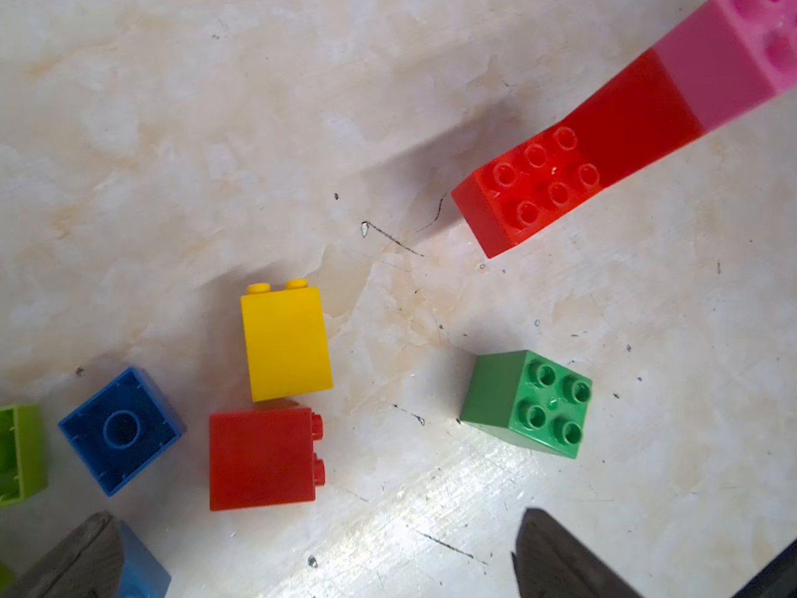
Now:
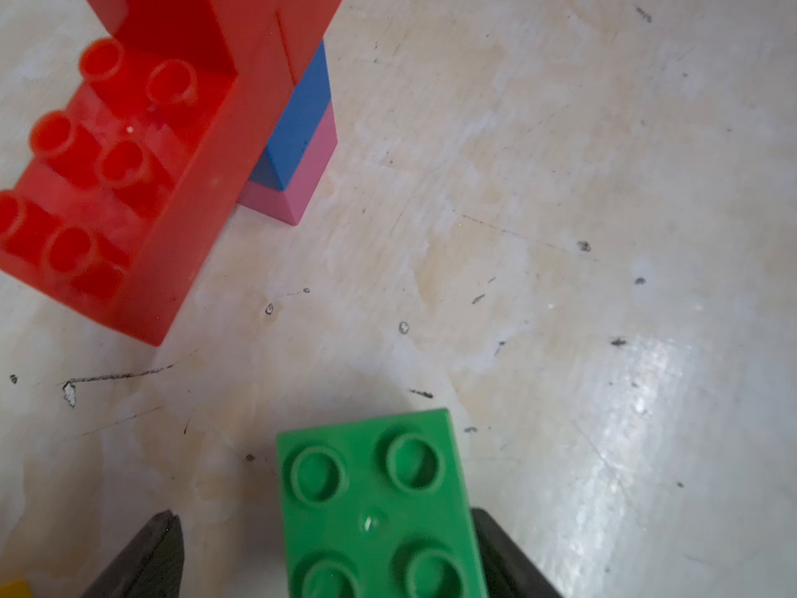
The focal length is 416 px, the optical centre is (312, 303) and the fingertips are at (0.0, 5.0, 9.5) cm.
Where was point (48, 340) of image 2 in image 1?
[364, 190]
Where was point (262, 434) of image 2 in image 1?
[451, 320]
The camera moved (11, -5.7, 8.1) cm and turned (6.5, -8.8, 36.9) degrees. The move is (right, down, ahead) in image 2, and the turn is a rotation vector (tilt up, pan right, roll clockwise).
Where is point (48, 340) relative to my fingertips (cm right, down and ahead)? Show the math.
In image 1: (364, 190)
Lens distortion: small
Without the rotation = (364, 190) rotated by (-6.5, 8.8, -36.9) degrees = (360, 207)
Parallax in x = 360 − 48 = 312 px
Pixels from centre = 360 − 312 = 48 px
Depth = (focal length × move right − pixels from centre × move ahead) / parallax = (416 × 11 − 48 × 8.1) / 312 = (4576 − 388.8) / 312 = 4187.2 / 312 = 13.4 cm
Right of the camera = (x − centre x) × depth / focal length = (48 − 312) × 13.4 / 416 = -8.5 cm
Down from the camera = (y − centre y) × depth / focal length = (340 − 303) × 13.4 / 416 = 1.2 cm
From the fingertips = (right, down, depth) − fingertips = (-8.5, 1.2, 13.4) − (0.0, 5.0, 9.5) = (-8.5, -3.8, 3.9) cm
Between the fingers? no
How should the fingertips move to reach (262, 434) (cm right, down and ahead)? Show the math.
In image 1: (451, 320)
Lens distortion: small
Without the rotation = (451, 320) rotated by (-6.5, 8.8, -36.9) degrees = (518, 253)
Parallax in x = 518 − 262 = 256 px
Pixels from centre = 518 − 312 = 206 px
Depth = (focal length × move right − pixels from centre × move ahead) / parallax = (416 × 11 − 206 × 8.1) / 256 = (4576 − 1668.6) / 256 = 2907.4 / 256 = 11.4 cm
Right of the camera ≈ -1.4 cm
Down from the camera ≈ 3.4 cm
From the fingertips = (right, down, depth) − fingertips = (-1.4, 3.4, 11.4) − (0.0, 5.0, 9.5) = (-1.4, -1.6, 1.9) cm
Between the fingers? no
